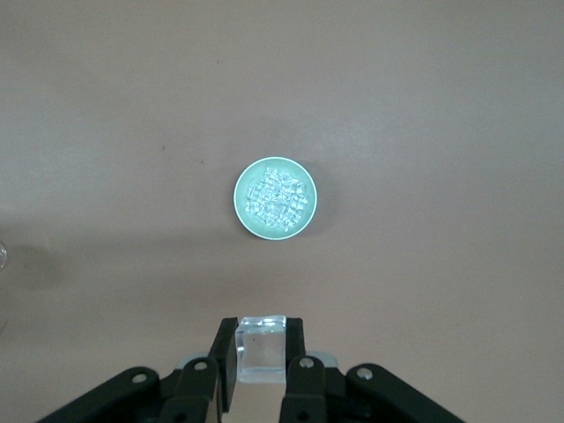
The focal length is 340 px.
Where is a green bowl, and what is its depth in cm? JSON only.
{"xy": [256, 171], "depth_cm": 56.8}
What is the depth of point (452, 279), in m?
0.62
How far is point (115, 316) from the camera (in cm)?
62.8
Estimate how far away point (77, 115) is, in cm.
58.9
